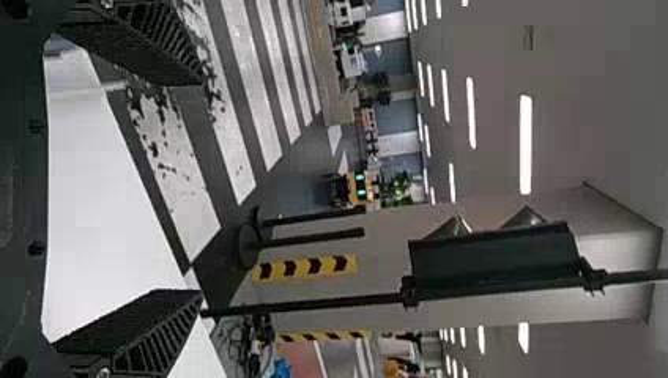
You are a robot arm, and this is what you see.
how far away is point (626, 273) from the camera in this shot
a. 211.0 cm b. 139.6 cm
b

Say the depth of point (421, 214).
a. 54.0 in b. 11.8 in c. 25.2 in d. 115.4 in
d

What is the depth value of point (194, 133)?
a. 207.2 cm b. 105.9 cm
a

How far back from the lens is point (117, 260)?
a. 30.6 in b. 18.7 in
b

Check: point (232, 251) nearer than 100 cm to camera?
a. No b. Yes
a

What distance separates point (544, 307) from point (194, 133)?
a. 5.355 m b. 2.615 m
b

